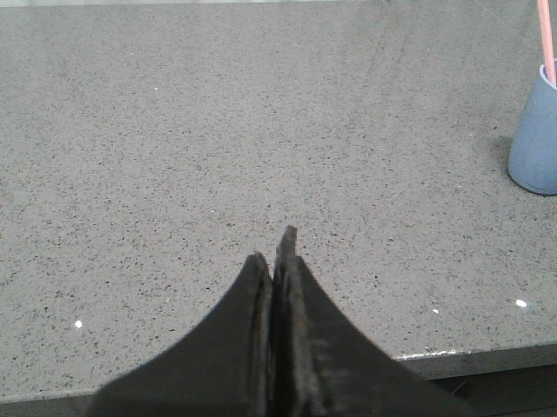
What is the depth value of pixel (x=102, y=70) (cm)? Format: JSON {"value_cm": 56.0}
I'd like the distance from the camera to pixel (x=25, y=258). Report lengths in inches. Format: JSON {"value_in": 13.3}
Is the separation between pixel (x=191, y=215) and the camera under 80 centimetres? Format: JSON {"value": true}
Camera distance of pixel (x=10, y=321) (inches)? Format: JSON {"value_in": 11.7}
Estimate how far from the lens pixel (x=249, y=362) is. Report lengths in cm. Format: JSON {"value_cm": 6.7}
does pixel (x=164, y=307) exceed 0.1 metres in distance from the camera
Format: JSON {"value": true}
